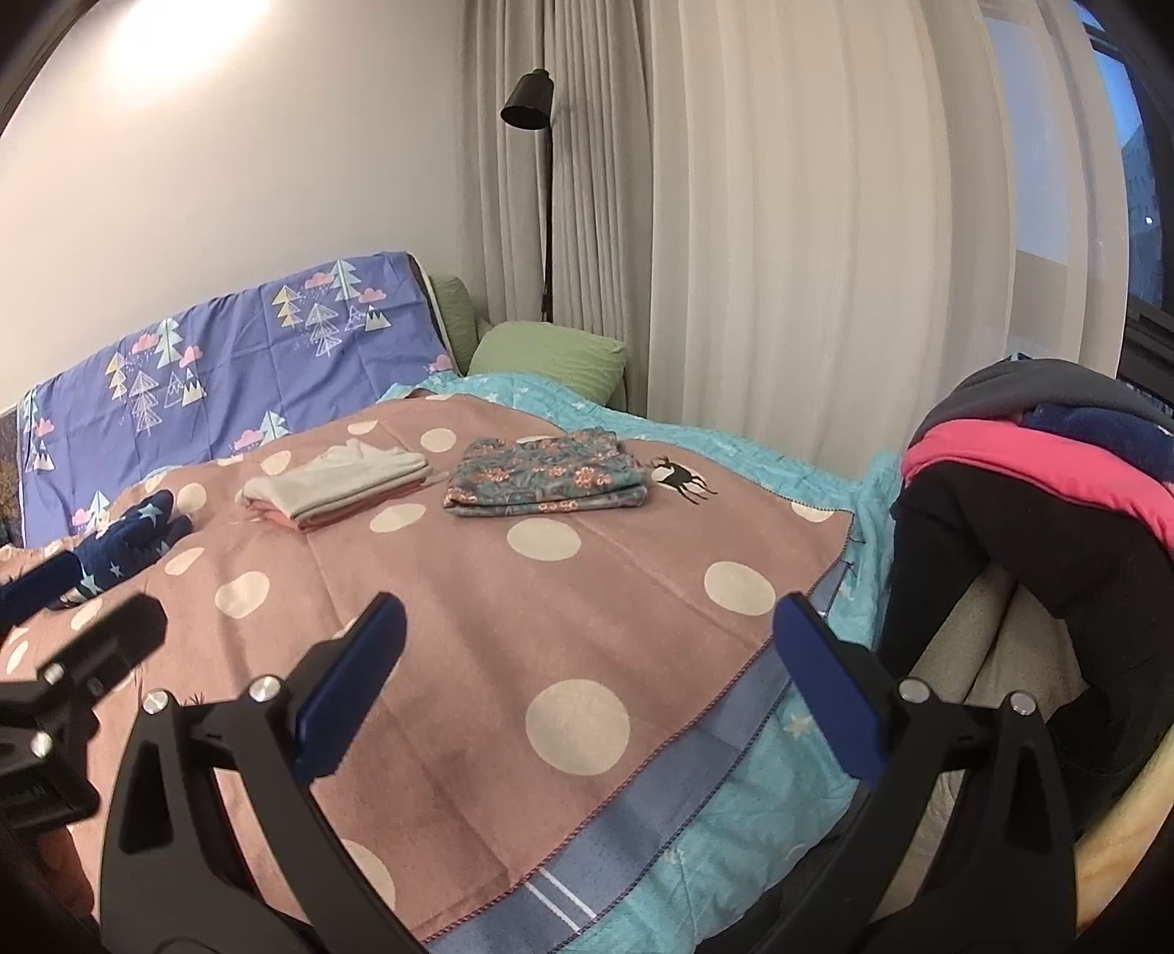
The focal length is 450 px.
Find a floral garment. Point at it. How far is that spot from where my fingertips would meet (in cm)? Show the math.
Where the fingertips would meet: pixel (593, 590), depth: about 12.9 cm
Floral garment: pixel (572, 472), depth: about 50.8 cm
Forward = object depth - fingertip depth = 50.8 - 12.9 = 37.9 cm
Right of the fingertips: about -2.0 cm
Down from the fingertips: about -3.0 cm
Straight-line distance = sqrt(forward^2 + right^2 + down^2) = sqrt(37.9^2 + (-2.0)^2 + (-3.0)^2) = 38.1 cm
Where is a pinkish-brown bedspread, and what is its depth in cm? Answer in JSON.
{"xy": [569, 641], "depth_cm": 31.9}
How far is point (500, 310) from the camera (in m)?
1.551
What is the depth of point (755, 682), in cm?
30.2
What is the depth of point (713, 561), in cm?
42.1
